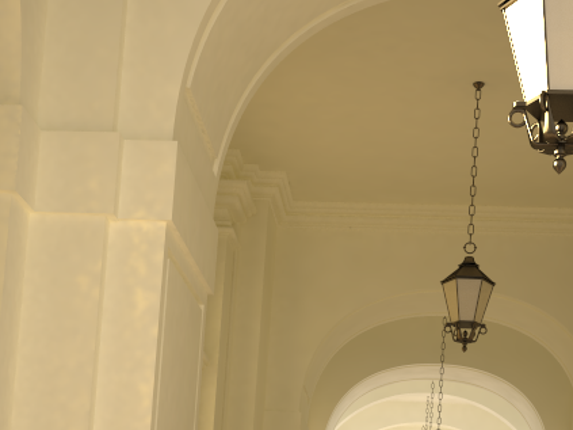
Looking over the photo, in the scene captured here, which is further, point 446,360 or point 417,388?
point 417,388

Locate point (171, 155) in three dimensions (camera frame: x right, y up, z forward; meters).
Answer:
(-0.60, 0.30, 6.39)

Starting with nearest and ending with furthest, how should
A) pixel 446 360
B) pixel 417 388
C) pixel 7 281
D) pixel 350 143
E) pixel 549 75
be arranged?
pixel 549 75, pixel 7 281, pixel 350 143, pixel 446 360, pixel 417 388

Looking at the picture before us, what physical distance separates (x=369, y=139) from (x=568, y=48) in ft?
28.1

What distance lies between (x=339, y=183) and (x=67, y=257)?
8.46 metres

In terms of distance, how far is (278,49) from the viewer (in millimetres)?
7991

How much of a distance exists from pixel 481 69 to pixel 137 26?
17.9ft

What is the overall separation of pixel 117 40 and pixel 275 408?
339 inches

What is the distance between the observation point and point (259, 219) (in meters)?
14.2

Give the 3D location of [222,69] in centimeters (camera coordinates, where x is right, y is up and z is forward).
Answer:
(-37, 81, 728)

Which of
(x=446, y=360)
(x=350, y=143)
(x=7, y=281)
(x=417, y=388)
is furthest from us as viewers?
(x=417, y=388)

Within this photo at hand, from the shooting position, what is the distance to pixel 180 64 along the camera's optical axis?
658cm

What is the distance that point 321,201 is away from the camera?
15063 mm

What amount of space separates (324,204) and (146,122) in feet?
28.4

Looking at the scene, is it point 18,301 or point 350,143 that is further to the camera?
point 350,143

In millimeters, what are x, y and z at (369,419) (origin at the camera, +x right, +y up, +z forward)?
(1973, -4755, 27873)

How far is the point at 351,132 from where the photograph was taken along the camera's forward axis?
12995 mm

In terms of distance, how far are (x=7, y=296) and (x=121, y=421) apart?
33.0 inches

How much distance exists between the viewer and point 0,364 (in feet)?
19.0

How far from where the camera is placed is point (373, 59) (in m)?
11.4

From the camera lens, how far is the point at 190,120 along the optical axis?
686cm

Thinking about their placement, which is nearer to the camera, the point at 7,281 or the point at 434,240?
the point at 7,281

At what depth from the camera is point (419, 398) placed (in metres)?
27.4
